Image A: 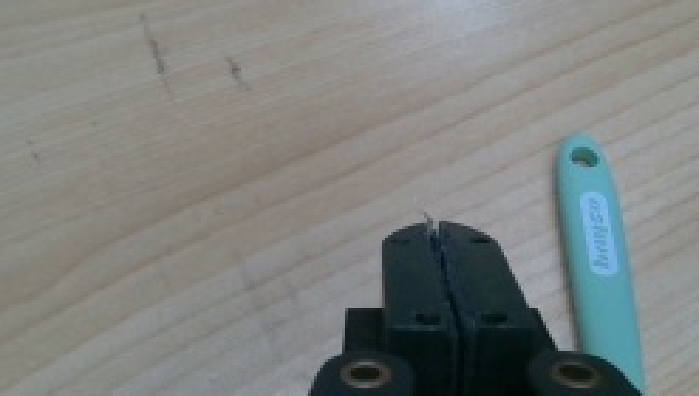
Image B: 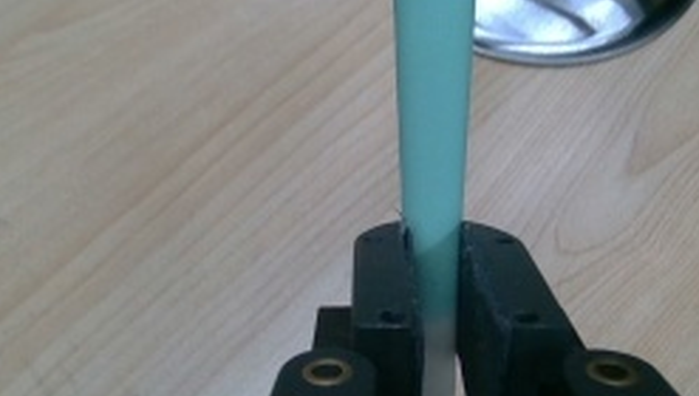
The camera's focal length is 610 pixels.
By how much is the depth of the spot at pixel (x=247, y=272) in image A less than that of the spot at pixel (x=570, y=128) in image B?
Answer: 3.3 in
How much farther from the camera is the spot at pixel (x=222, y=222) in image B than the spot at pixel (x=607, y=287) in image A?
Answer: 3.6 in
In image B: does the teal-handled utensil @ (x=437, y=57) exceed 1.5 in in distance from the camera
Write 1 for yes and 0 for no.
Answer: 1
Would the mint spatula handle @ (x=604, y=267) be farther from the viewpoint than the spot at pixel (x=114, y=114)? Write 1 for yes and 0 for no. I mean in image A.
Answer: 0
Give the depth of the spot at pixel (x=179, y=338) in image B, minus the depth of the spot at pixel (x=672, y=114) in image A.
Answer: 1.5 in
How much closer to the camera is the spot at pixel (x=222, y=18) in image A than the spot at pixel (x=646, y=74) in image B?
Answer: 1.5 in
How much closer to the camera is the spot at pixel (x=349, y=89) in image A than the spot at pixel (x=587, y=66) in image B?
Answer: 2.4 in
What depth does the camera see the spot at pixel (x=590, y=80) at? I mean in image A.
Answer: roughly 7.4 in
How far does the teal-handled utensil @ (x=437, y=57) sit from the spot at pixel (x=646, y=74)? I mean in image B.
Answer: roughly 7.7 in
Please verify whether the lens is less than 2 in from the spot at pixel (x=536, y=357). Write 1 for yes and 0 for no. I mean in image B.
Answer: 0
